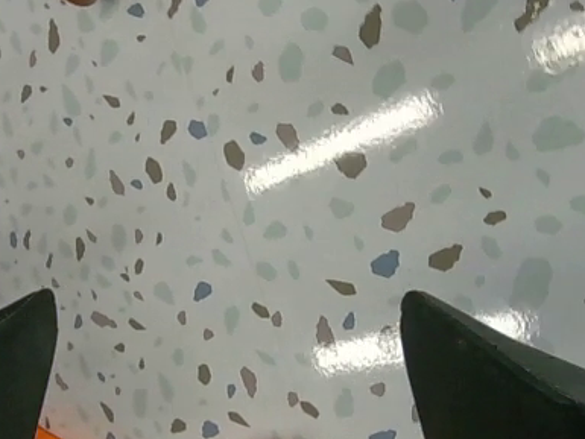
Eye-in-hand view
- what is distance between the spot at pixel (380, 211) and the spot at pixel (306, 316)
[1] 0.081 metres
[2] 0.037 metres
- [1] 0.081 metres
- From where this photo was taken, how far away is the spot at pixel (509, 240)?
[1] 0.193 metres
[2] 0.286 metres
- [2] 0.286 metres
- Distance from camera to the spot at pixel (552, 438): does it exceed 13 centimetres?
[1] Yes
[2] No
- [2] No
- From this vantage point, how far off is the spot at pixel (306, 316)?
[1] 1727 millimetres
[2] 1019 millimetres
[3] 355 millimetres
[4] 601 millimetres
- [3] 355 millimetres
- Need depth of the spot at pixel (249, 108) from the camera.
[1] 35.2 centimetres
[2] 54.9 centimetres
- [1] 35.2 centimetres
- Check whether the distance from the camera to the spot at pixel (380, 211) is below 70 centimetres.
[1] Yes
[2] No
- [1] Yes
